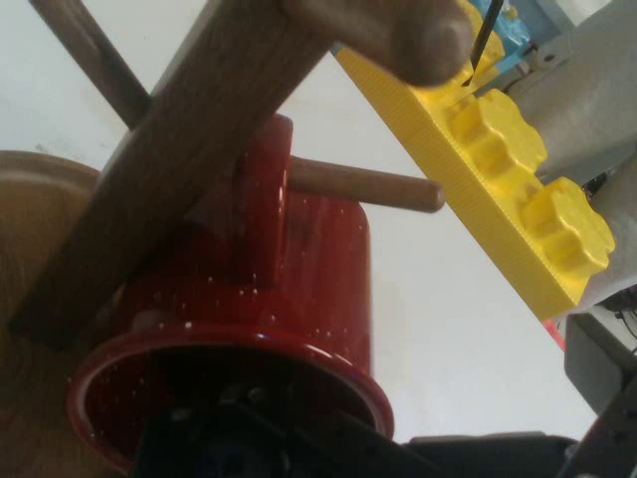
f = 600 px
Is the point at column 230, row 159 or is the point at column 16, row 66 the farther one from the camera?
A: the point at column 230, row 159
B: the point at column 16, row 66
B: the point at column 16, row 66
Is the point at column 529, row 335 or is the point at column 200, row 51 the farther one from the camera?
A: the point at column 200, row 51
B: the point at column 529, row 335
B: the point at column 529, row 335
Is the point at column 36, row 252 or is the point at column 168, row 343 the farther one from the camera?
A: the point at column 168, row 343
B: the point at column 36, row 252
B: the point at column 36, row 252
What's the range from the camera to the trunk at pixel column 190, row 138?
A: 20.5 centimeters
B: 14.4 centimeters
B: 14.4 centimeters
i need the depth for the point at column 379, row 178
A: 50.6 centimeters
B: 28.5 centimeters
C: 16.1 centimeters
C: 16.1 centimeters
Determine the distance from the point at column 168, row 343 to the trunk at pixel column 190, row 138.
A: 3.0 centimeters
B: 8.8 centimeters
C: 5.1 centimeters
C: 5.1 centimeters
